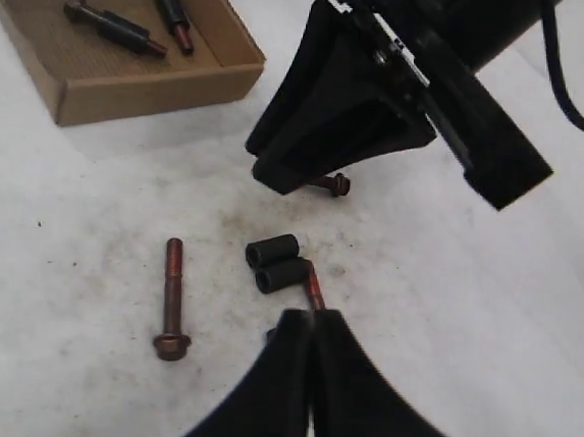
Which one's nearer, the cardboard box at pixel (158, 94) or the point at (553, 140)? the cardboard box at pixel (158, 94)
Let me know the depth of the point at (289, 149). 21.2 cm
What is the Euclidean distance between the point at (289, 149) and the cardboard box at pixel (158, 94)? 17.2 cm
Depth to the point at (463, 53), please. 18.0 cm
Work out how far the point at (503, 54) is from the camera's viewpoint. 68.2 cm
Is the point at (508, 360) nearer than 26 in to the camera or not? yep
